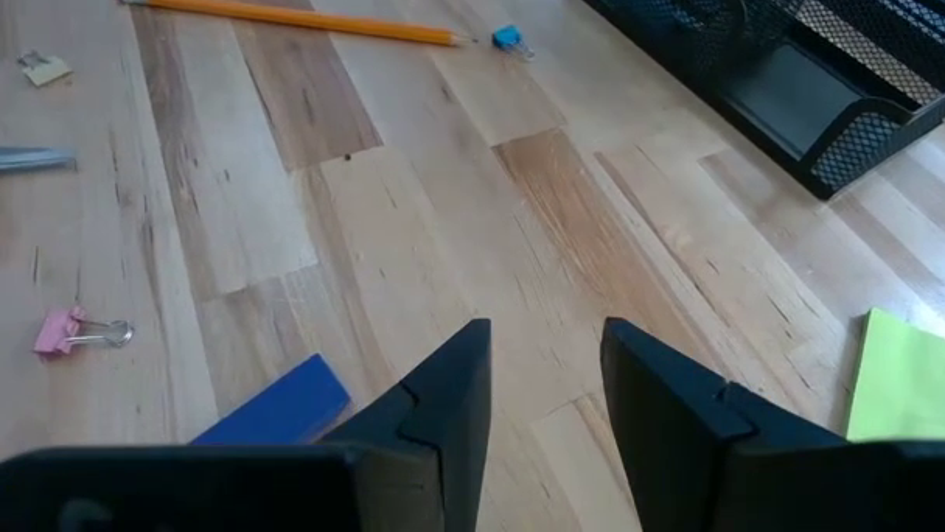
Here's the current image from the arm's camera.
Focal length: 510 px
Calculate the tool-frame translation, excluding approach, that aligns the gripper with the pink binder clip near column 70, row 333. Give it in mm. 154 left; 26 down
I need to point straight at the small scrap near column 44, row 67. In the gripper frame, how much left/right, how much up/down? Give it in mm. 223 left; 55 up
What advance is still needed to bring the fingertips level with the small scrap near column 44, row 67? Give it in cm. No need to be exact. 15
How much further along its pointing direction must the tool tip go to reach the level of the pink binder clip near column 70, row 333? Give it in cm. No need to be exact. 5
